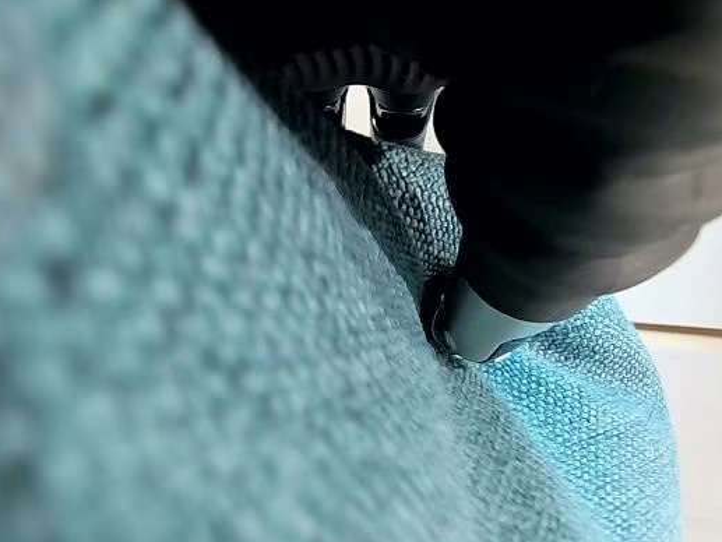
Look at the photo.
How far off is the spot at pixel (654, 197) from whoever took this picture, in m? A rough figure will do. 0.05
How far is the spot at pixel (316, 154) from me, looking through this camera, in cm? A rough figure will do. 7
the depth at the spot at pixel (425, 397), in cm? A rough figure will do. 8
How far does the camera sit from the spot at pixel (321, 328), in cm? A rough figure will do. 6
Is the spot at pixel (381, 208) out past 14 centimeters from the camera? No
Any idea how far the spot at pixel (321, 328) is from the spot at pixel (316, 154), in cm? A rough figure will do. 3
